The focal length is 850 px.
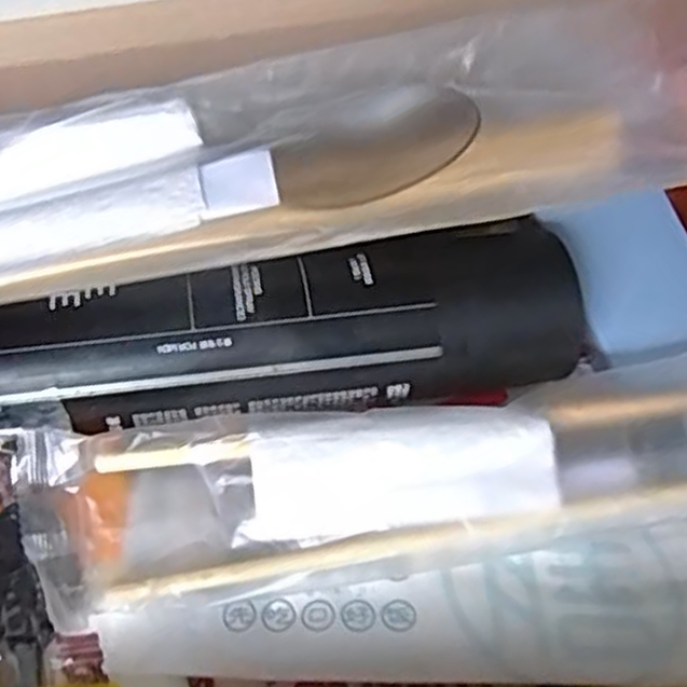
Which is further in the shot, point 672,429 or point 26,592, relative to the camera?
point 672,429

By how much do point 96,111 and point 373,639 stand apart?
16.0 cm

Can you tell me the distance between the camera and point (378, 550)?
0.246 meters

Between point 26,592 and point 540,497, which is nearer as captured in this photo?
point 26,592

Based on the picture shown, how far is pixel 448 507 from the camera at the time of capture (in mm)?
252

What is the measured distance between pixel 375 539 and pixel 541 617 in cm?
5.0

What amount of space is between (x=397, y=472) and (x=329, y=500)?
0.071 ft

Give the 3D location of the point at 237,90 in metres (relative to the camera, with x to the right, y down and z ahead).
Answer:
(-0.024, -0.059, 0.192)

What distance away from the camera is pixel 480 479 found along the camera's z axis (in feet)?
0.845

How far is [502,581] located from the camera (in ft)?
0.833

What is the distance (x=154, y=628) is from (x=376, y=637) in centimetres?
6.4

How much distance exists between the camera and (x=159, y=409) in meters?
0.256

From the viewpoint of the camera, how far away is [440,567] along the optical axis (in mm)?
254

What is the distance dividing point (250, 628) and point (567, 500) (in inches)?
3.91

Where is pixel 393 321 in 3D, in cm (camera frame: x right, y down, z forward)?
(1.5, -0.7, 25.9)

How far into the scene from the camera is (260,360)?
25.4cm

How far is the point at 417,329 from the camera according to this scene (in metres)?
0.260

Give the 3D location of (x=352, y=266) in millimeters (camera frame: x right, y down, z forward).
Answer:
(2, -24, 263)

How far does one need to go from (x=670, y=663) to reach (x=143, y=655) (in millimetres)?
143

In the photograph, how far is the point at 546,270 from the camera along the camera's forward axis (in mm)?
273
